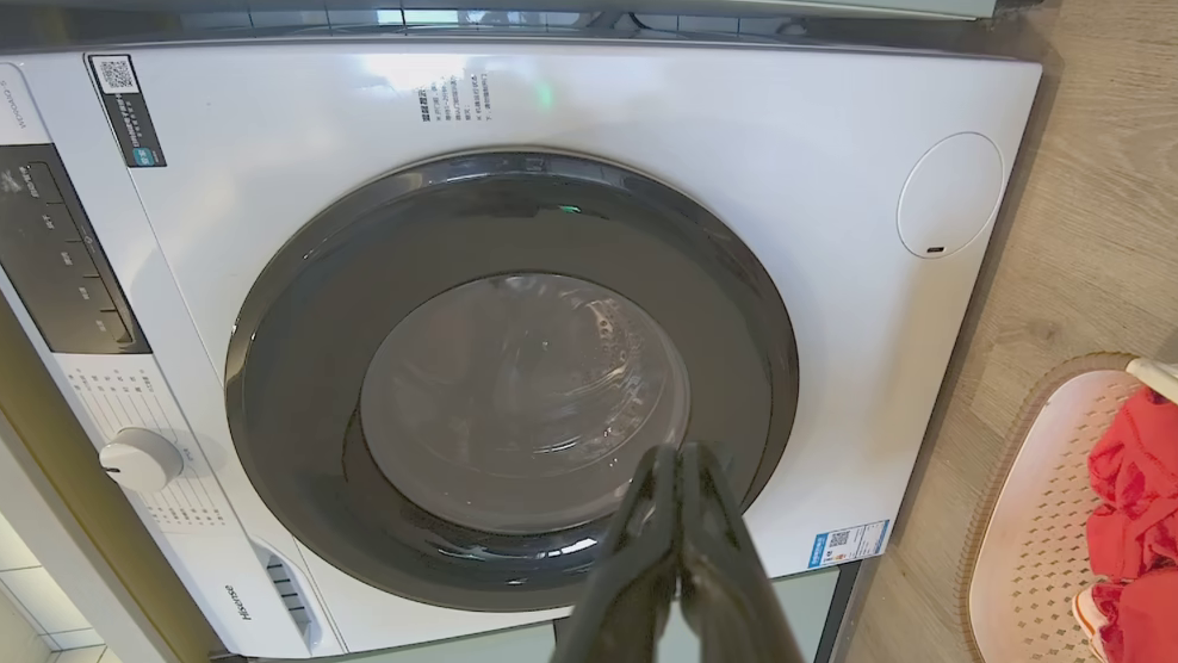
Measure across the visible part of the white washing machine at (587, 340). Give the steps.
Physical size ≈ 81.3 cm
Endpoints: (41, 355), (957, 330)
Size in pixels = √((957 − 41)² + (355 − 330)²) = 916 px
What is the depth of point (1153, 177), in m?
0.446
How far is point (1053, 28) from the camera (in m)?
0.518
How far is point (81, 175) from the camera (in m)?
0.382
